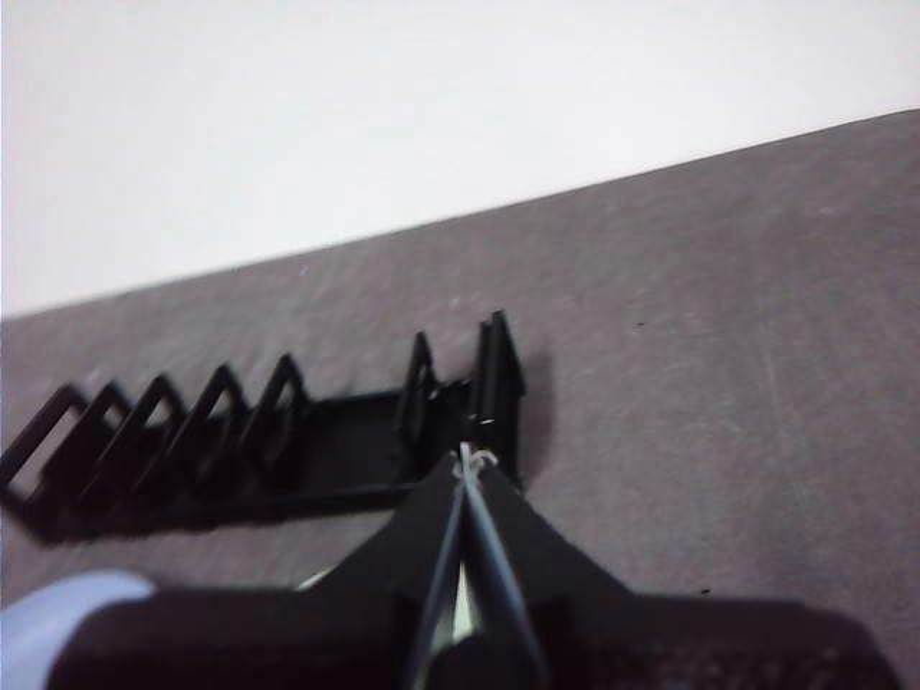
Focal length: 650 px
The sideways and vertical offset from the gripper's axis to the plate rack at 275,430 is 15.6 cm to the left and 18.0 cm down.
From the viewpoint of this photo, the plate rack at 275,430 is 51.8 cm away.
